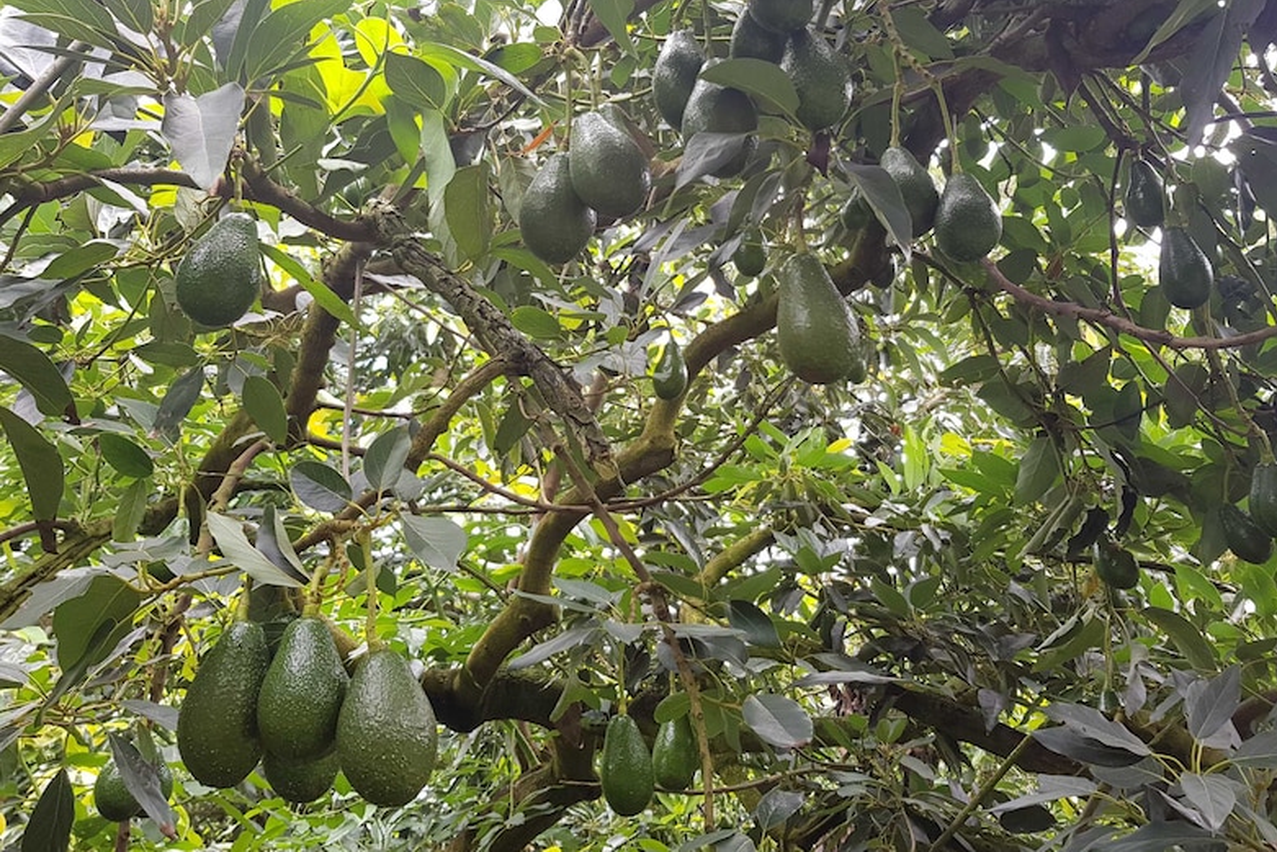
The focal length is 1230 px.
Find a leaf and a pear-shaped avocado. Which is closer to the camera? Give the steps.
Leaf: pixel (203, 131), depth ≈ 78.3 cm
Pear-shaped avocado: pixel (224, 708), depth ≈ 87.1 cm
Comparison: 78.3 < 87.1
Closer to the camera: leaf
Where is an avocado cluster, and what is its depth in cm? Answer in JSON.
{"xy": [308, 718], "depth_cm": 85.7}
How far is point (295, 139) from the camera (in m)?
1.103
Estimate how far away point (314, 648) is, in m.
0.872
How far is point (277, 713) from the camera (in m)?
0.849
